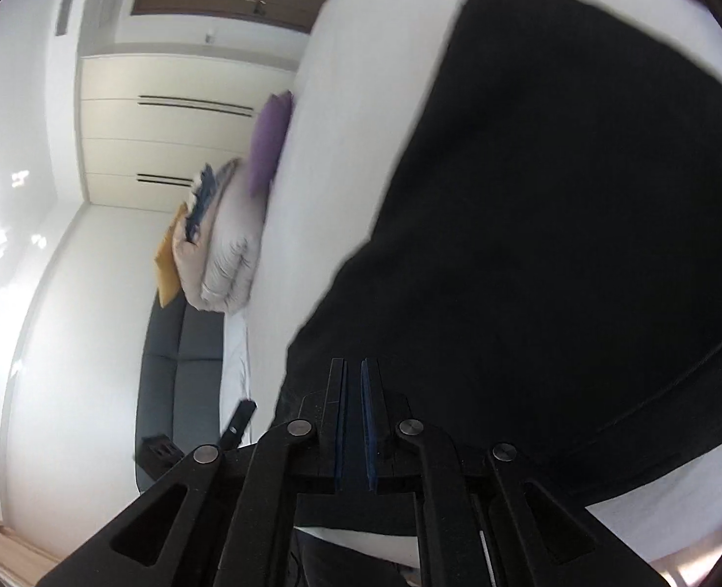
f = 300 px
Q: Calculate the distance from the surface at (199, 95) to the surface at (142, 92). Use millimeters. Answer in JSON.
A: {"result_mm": 548}
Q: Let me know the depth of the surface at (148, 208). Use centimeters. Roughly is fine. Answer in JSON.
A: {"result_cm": 246}
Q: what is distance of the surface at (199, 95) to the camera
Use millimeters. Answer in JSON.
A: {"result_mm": 1787}
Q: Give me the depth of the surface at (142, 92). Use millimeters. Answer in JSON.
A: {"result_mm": 1578}
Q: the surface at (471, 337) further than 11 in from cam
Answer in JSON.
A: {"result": false}
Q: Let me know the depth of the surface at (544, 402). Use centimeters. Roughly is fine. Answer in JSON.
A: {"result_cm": 12}
